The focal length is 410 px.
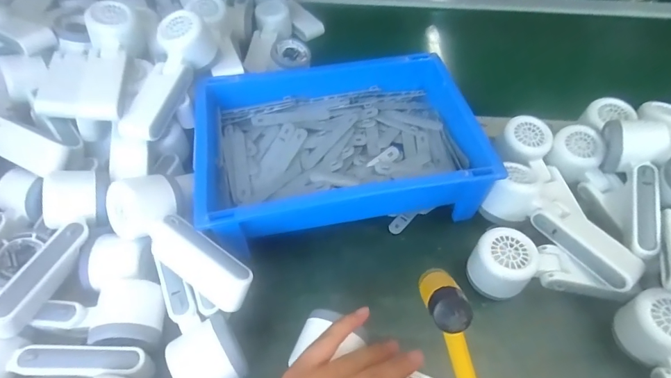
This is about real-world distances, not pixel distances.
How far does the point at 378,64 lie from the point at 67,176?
1.233 ft

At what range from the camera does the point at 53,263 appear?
352mm

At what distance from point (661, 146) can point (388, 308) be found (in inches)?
13.01

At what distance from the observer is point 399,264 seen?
436 mm

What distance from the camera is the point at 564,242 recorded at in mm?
395

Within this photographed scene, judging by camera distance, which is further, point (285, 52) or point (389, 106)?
point (285, 52)

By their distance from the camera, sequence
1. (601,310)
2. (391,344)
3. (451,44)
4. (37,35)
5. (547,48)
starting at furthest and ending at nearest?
1. (451,44)
2. (547,48)
3. (37,35)
4. (601,310)
5. (391,344)

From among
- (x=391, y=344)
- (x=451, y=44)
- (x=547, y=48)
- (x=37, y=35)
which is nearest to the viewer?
(x=391, y=344)

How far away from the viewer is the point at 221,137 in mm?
478

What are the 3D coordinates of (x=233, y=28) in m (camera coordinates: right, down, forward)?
(-0.158, -0.249, 0.628)

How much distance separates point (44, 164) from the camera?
0.421 metres

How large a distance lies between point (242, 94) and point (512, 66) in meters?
1.102

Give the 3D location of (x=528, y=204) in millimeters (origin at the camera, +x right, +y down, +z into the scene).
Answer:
(201, 16, 424)

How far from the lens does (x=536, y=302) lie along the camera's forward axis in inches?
16.08

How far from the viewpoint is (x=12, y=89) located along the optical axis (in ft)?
1.548

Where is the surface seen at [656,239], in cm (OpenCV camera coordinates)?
(29.9, 4.7, 37.8)

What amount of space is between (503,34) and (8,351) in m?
1.390

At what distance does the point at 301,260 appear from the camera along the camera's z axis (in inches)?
17.26

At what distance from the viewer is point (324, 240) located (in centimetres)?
45.2

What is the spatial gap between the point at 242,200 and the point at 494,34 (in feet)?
3.882

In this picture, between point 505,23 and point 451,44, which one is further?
point 451,44

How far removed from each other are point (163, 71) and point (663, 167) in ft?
1.766
